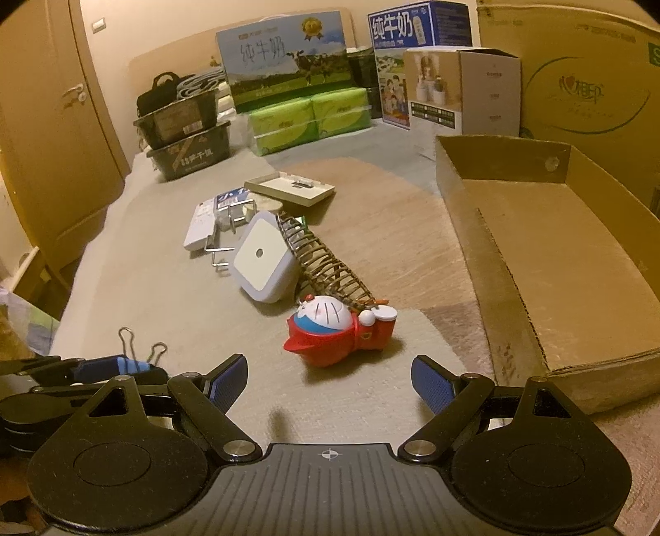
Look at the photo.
depth margin the point at 88,143 over the point at 175,225 = 32 inches
the point at 307,38 depth value = 20 inches
depth to the point at 496,60 = 11 inches
the point at 151,280 z distance from camera = 13 inches
